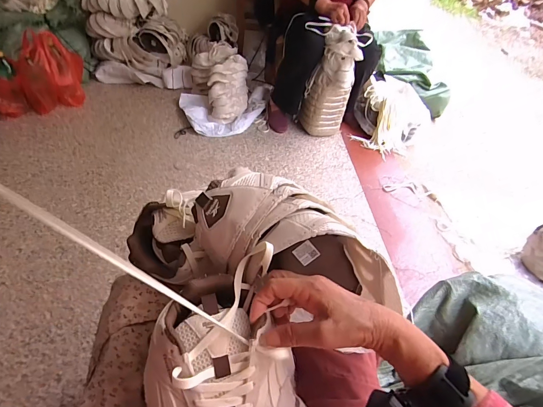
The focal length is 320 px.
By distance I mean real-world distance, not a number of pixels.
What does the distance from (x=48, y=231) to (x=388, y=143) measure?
1.412 m

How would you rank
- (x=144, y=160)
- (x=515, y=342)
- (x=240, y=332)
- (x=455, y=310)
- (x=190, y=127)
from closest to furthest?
1. (x=240, y=332)
2. (x=515, y=342)
3. (x=455, y=310)
4. (x=144, y=160)
5. (x=190, y=127)

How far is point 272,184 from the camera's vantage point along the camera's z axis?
388mm

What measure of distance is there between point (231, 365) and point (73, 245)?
0.876 meters

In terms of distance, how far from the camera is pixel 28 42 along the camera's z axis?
1.325m

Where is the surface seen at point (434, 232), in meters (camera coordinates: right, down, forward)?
(0.609, 0.107, 1.200)

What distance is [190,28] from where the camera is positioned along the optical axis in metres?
1.965

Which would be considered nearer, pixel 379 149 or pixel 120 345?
pixel 120 345

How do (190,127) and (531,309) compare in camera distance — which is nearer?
(531,309)

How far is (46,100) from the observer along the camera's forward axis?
1.401m

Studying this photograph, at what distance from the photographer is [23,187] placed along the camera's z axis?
1119mm

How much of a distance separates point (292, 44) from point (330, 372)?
1390mm

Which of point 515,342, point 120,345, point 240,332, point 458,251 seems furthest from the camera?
point 458,251

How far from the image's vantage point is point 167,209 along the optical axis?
44.3 centimetres

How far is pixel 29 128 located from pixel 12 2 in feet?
1.986

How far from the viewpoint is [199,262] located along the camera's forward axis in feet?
1.399

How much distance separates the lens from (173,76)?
1.712m

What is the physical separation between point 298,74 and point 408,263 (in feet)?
3.131

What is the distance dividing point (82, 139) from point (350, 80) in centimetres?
114.1

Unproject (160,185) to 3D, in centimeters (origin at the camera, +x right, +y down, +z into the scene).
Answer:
(-41.6, -6.7, 121.0)

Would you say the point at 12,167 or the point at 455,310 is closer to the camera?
the point at 455,310

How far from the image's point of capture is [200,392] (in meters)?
0.296

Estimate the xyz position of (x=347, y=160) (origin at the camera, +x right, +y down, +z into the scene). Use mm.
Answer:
(342, -191, 1438)
